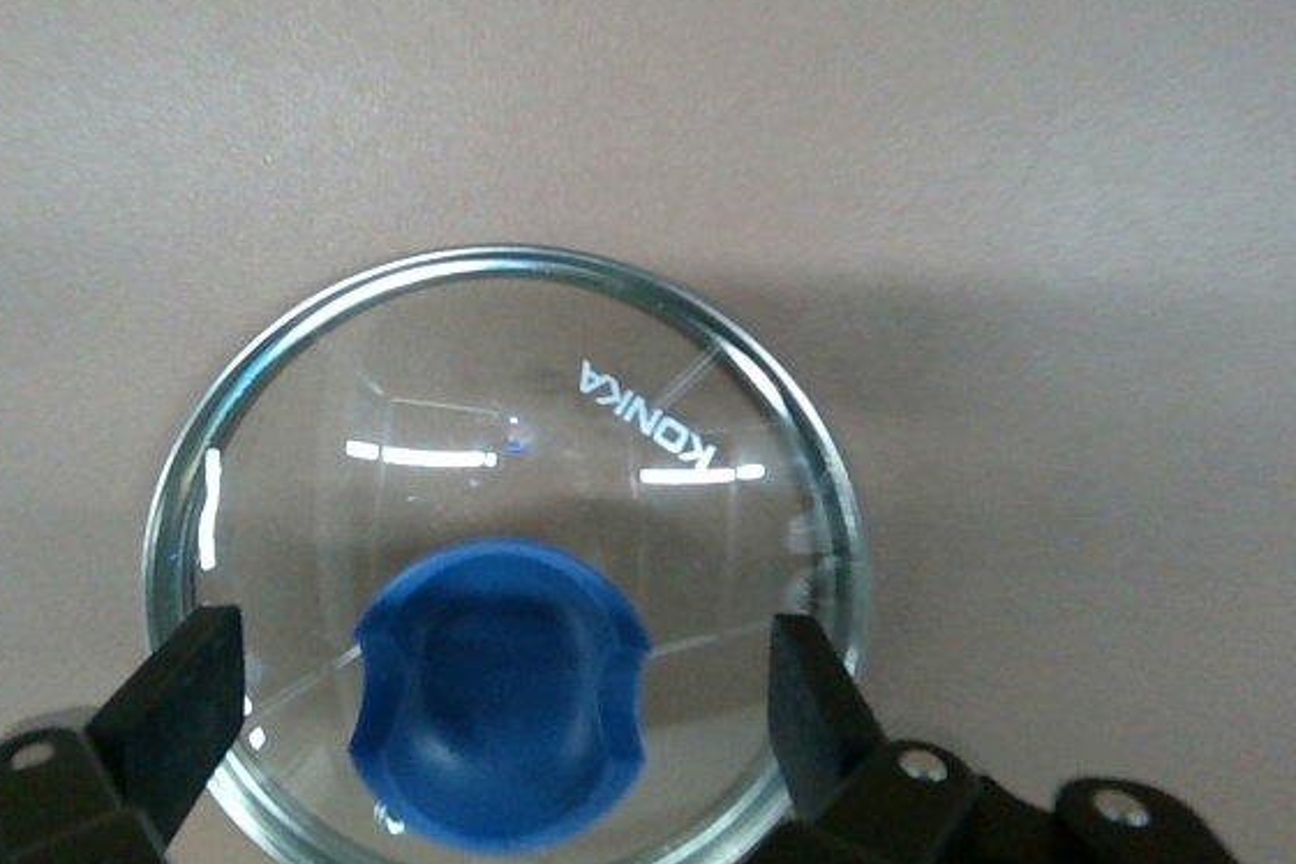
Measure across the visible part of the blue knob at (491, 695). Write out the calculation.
Physical span ≈ 5.2 cm
Edge pixels: (364, 688), (641, 704)
Span in the image = √((641 − 364)² + (704 − 688)²) = 277 px
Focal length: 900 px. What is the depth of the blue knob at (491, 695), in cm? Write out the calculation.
Depth = focal length × physical span ÷ span in the image = 900 × 5.2 ÷ 277 = 16.9 cm
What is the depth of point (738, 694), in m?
0.223
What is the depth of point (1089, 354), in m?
0.218
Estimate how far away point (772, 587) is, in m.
0.220
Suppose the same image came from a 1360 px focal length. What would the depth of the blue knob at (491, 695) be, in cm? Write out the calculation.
Depth = focal length × physical span ÷ span in the image = 1360 × 5.2 ÷ 277 = 25.5 cm
